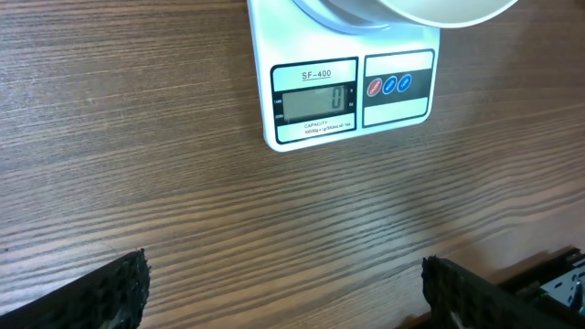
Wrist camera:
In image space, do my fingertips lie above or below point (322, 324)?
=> Above
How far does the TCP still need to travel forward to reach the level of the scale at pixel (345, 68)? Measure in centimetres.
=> About 15.2 centimeters
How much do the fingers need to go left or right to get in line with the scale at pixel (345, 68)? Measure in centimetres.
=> 3.8 centimeters right
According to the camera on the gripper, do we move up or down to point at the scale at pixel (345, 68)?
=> Up
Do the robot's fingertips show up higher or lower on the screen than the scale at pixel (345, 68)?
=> Lower
